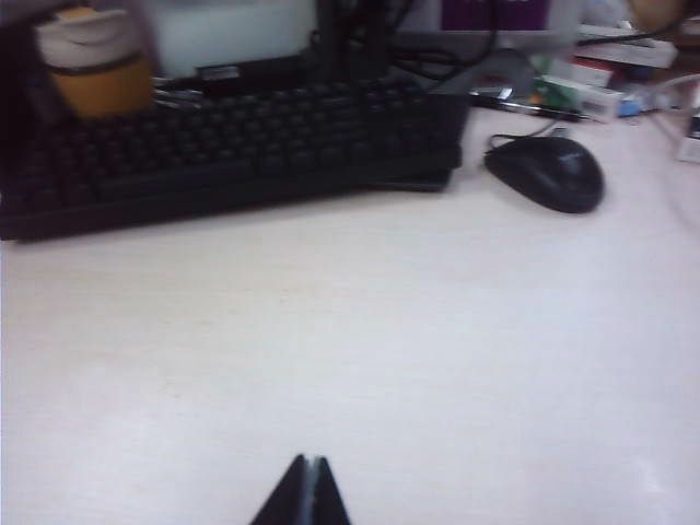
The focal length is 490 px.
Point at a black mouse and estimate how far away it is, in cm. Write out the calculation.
Position in the image: (552, 170)
Endpoints: (503, 145), (602, 195)
Size in pixels = √((602 − 503)² + (195 − 145)²) = 111 px
Physical size ≈ 9.0 cm
Depth = focal length × physical size ÷ size in pixels = 490 × 9.0 ÷ 111 = 39.7 cm
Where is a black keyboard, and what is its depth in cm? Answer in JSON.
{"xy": [154, 164], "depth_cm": 39.4}
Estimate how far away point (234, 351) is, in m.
0.287
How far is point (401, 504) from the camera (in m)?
0.212
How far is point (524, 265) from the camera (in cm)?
33.5
